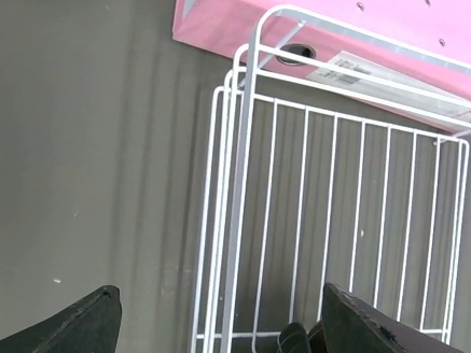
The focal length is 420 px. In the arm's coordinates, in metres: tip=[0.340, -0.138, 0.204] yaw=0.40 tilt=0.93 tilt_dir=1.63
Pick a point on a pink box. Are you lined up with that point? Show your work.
Pink box: at (468, 22)
Spot straight below the gripper: (122, 262)
Offset right in the picture ≈ 0.275 m
Offset up in the picture ≈ 0.200 m
Picture right, in the arm's axes = (cos(yaw), sin(yaw)) = (cos(0.40), sin(0.40)) = (0.921, 0.389)
Picture up, in the arm's axes = (-sin(yaw), cos(yaw)) = (-0.389, 0.921)
Move = offset right · picture right + offset up · picture up = 0.275 · (0.921, 0.389) + 0.200 · (-0.389, 0.921) = (0.175, 0.291) m
Goal = tip + move = (0.340, -0.138) + (0.175, 0.291) = (0.515, 0.153) m
Length of the move = √(0.175² + 0.291²) = 0.340 m
Lined up (within 0.02 m)? 0.340 ≥ 0.02, so no
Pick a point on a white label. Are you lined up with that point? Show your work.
White label: at (344, 59)
Spot straight below the gripper: (122, 262)
Offset right in the picture ≈ 0.153 m
Offset up in the picture ≈ 0.152 m
Picture right, in the arm's axes = (cos(yaw), sin(yaw)) = (cos(0.40), sin(0.40)) = (0.921, 0.389)
Picture up, in the arm's axes = (-sin(yaw), cos(yaw)) = (-0.389, 0.921)
Move = offset right · picture right + offset up · picture up = 0.153 · (0.921, 0.389) + 0.152 · (-0.389, 0.921) = (0.082, 0.200) m
Goal = tip + move = (0.340, -0.138) + (0.082, 0.200) = (0.422, 0.062) m
Length of the move = √(0.082² + 0.200²) = 0.216 m
Lined up (within 0.02 m)? 0.216 ≥ 0.02, so no
